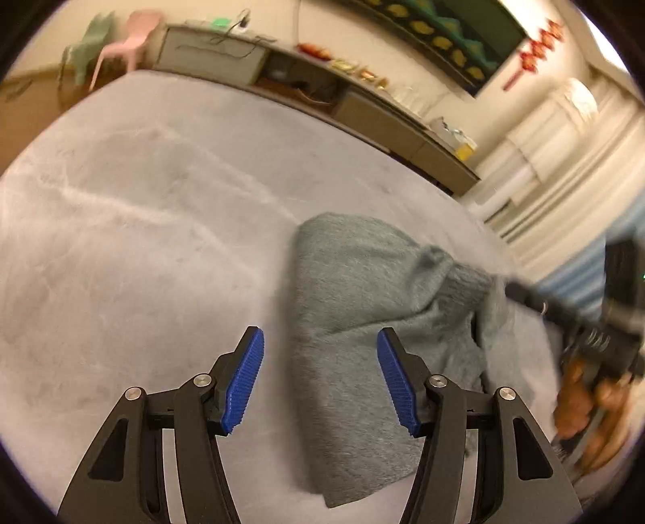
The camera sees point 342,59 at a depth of 120 centimeters.
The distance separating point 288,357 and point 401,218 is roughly 35 centimeters.
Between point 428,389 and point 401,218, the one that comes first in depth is point 428,389.
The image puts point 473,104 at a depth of 135 centimeters.
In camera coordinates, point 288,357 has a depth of 20 centimeters.
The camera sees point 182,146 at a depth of 29 centimeters.
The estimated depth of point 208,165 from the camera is 29 centimeters.
